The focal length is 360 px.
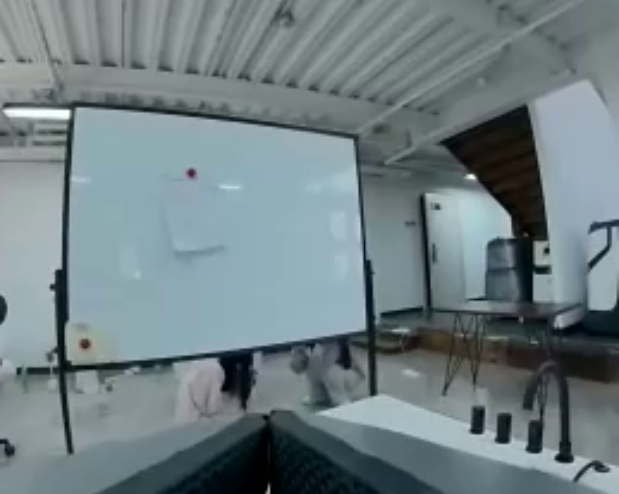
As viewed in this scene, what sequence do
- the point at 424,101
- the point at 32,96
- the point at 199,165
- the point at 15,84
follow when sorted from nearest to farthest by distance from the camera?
the point at 199,165
the point at 15,84
the point at 32,96
the point at 424,101

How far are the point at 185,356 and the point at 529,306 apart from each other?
8.438 ft

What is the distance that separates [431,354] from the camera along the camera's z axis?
4.321m

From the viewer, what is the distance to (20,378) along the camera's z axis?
10.090 ft

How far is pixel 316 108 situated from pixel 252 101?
0.695 metres

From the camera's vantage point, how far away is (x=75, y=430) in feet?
7.352

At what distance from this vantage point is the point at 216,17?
226.6cm

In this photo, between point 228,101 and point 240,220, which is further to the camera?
point 228,101

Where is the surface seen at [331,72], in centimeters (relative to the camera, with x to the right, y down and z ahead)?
(22.5, -165.3, 322.5)

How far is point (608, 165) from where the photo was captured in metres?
3.922

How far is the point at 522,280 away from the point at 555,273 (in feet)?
3.858

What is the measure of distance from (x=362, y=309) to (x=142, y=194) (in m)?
1.034

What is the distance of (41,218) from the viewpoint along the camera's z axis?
3405 mm

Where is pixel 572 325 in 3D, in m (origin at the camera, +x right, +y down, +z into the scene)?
(2.719, 0.821, 3.318)

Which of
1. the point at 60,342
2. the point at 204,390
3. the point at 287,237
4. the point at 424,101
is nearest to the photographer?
the point at 60,342

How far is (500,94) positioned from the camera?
3430 millimetres

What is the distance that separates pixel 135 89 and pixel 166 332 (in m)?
2.585

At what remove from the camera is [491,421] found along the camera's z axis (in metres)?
2.337

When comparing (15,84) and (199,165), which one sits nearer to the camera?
(199,165)

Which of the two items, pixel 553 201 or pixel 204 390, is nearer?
pixel 204 390

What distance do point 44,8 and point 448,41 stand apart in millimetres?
3135

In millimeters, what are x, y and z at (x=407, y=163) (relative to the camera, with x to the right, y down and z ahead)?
(1532, -1288, 5475)

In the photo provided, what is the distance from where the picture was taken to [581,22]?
236.2 cm
